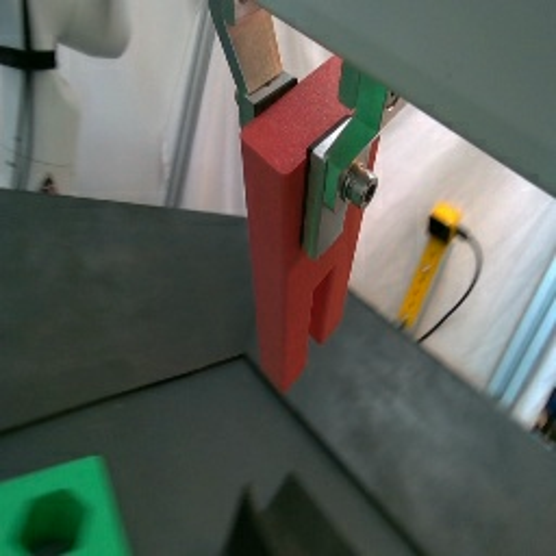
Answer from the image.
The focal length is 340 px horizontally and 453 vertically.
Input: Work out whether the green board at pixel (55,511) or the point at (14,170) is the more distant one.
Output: I'd go with the point at (14,170).
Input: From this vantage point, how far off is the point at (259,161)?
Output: Approximately 11.9 cm.
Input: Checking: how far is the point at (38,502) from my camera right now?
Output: The camera is 28.6 cm from the point at (38,502).
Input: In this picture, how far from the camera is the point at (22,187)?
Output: About 54.3 cm from the camera.
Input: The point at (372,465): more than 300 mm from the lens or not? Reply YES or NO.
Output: YES
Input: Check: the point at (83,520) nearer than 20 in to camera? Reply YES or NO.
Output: YES
